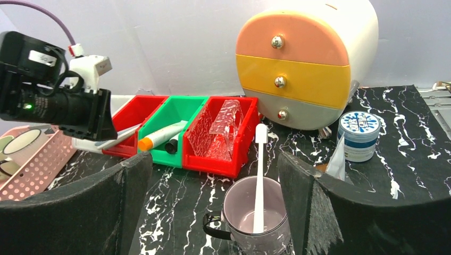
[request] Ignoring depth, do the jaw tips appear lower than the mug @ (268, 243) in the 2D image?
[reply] No.
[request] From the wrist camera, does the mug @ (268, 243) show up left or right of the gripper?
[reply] Right.
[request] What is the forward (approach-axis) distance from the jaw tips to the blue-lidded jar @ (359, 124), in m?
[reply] The blue-lidded jar @ (359, 124) is 0.172 m ahead.
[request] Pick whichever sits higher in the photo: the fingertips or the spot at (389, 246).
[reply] The fingertips are higher in the photo.
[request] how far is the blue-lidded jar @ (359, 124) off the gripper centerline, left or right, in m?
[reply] 0.237 m right or so.
